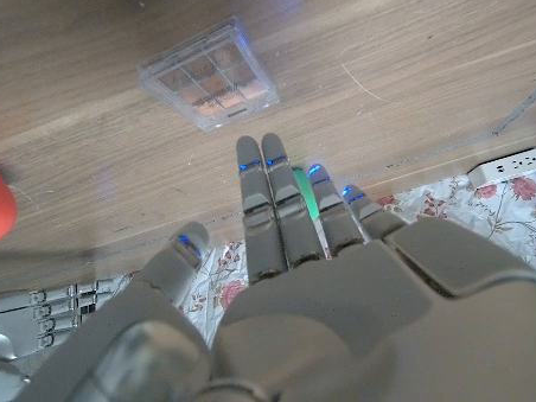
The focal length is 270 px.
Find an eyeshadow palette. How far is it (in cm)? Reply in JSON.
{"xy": [209, 75], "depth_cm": 17.7}
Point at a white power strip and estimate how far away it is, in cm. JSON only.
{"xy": [510, 164], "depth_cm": 63.4}
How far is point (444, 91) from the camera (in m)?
0.29
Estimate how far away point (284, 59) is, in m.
0.19
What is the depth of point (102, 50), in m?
0.15
